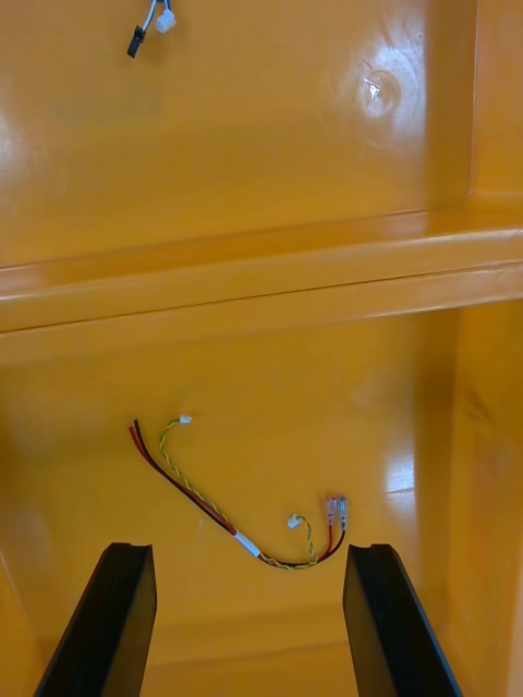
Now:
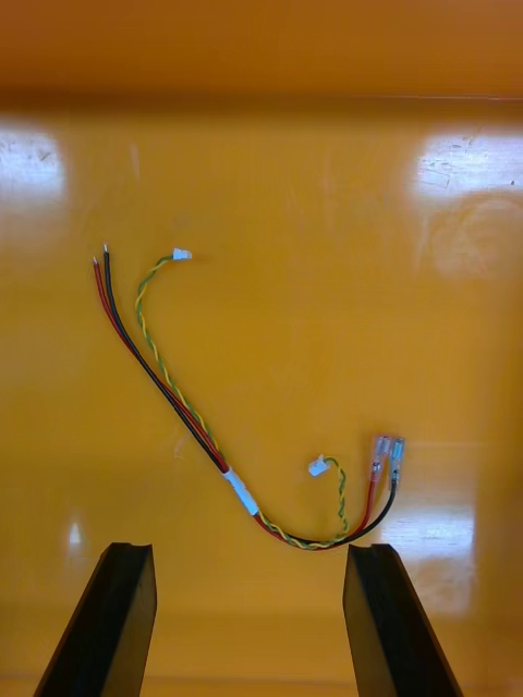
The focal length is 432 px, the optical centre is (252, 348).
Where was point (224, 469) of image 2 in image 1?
[234, 533]
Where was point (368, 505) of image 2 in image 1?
[330, 538]
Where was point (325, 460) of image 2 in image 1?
[297, 517]
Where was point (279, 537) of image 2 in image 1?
[275, 566]
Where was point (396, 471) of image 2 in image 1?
[343, 517]
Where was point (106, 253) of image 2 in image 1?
[135, 420]
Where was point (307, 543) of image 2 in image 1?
[294, 566]
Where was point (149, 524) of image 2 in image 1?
[189, 571]
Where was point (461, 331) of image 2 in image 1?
[372, 430]
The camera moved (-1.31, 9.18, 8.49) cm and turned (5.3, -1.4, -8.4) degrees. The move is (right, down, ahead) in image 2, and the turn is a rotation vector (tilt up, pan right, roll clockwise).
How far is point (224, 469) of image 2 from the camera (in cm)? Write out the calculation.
In image 1: (234, 533)
Lens distortion: small
Corrected for the turn = (234, 533) rotated by (-5.3, 1.4, 8.4) degrees = (213, 578)
Disparity in y = 578 - 469 = 109 px
Pixels from centre = 578 - 348 = 230 px
Depth = (focal length * move down - pixels from centre * move ahead) / disparity = (432 * 9.18 - 230 * 8.49) / 109 = (3965.76 - 1952.7) / 109 = 2013.06 / 109 = 18.5 cm
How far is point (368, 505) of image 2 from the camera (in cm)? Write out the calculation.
In image 1: (330, 538)
Lens distortion: small
Corrected for the turn = (330, 538) rotated by (-5.3, 1.4, 8.4) degrees = (312, 600)
Disparity in y = 600 - 505 = 95 px
Pixels from centre = 600 - 348 = 252 px
Depth = (focal length * move down - pixels from centre * move ahead) / disparity = (432 * 9.18 - 252 * 8.49) / 95 = (3965.76 - 2139.48) / 95 = 1826.28 / 95 = 19.2 cm
